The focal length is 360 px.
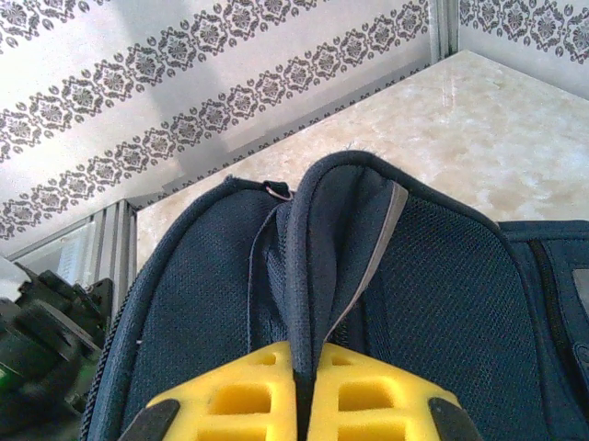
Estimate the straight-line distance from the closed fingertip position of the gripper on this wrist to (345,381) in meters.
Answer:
0.025

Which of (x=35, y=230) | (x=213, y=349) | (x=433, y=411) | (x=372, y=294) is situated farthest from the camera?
(x=35, y=230)

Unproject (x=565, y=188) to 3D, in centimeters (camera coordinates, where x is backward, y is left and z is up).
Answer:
(-41.8, -31.6, 4.2)

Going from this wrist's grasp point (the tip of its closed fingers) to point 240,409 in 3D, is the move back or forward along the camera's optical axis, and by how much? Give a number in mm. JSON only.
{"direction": "back", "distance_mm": 22}

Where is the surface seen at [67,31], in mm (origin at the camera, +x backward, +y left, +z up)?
(-539, 342, 290)

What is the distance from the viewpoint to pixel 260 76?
0.673m

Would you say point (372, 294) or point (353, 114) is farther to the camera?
point (353, 114)

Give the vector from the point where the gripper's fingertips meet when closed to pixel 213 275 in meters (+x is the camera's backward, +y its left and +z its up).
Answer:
(-0.018, 0.026, 0.020)

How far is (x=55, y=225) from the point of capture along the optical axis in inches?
28.65

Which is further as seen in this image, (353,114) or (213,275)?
(353,114)

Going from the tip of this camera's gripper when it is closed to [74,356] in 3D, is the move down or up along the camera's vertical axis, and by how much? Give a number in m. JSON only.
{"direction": "down", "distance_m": 0.040}

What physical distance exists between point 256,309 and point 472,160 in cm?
47.6

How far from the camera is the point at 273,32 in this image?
24.87 inches

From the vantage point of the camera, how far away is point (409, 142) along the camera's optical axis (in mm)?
564

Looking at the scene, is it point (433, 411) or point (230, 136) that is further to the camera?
point (230, 136)

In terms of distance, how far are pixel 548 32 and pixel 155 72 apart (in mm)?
613

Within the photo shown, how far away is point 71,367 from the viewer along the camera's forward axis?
0.201 meters

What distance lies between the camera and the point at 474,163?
49.2cm

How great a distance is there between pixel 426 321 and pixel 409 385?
0.070 m

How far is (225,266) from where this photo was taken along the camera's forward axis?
0.114m

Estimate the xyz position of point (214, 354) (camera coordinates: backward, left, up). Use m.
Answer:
(-0.103, 0.023, -0.037)

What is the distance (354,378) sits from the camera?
7.1 centimetres

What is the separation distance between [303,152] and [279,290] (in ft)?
1.811

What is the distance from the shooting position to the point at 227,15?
23.32 inches

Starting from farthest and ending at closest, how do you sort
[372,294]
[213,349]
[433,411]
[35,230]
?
[35,230] → [372,294] → [213,349] → [433,411]

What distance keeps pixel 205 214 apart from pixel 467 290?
10.6cm

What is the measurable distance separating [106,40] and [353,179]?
605 millimetres
